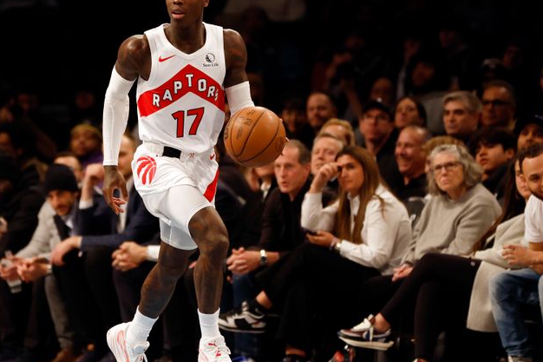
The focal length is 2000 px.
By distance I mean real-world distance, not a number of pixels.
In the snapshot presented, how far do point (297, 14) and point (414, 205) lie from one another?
753 centimetres

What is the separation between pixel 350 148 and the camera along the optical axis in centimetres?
1366

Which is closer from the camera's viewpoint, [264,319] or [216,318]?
[216,318]

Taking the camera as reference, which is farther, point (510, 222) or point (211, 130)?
point (510, 222)

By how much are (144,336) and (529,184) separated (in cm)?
255

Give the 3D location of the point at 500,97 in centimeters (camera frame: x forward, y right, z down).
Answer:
(1499, 172, -62)

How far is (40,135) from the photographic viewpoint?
1933 centimetres

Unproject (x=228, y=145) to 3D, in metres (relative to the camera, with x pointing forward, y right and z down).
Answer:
(9.93, -0.21, -0.18)

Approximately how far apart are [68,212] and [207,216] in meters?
6.82

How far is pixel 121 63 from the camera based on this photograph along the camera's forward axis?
33.1 feet

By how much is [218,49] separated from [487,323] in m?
2.82

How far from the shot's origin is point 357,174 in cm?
1353

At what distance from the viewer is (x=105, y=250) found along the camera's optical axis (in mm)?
15034

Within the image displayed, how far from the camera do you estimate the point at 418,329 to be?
12.1 m

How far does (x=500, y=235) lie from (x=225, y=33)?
2.92 meters

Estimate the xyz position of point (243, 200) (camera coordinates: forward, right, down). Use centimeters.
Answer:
(1515, -21, 14)

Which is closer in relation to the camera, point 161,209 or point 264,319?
point 161,209

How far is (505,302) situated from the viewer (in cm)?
1172

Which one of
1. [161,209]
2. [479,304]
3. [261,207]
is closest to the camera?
[161,209]

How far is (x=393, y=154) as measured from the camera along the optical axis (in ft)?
50.4

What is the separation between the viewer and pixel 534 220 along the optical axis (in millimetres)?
11892

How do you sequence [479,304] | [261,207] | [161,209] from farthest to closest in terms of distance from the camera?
[261,207] > [479,304] > [161,209]

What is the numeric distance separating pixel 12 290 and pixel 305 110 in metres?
3.13
